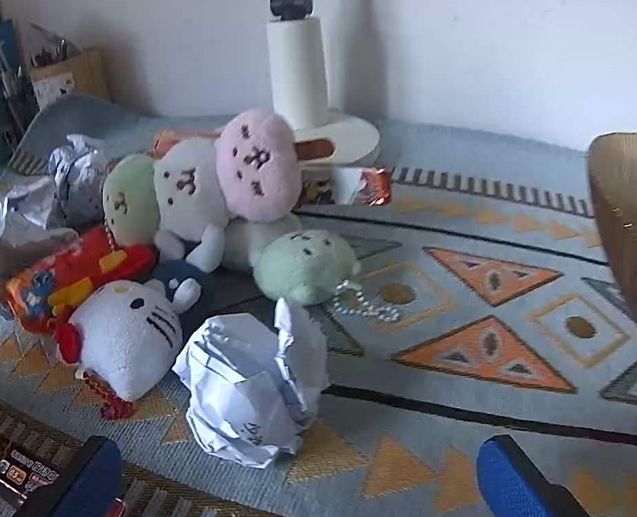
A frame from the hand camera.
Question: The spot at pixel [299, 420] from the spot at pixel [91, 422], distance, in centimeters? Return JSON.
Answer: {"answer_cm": 10.0}

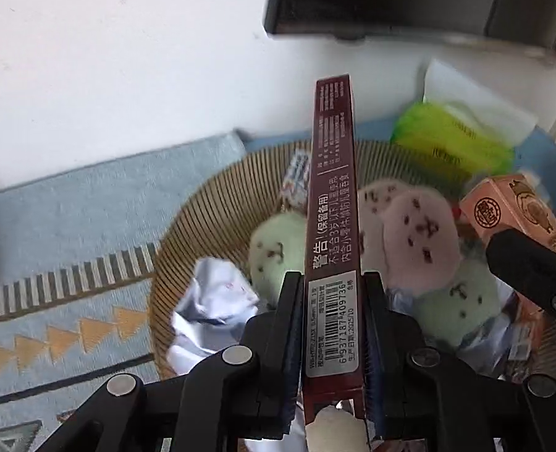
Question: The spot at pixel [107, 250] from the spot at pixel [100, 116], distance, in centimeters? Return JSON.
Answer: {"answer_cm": 12.2}

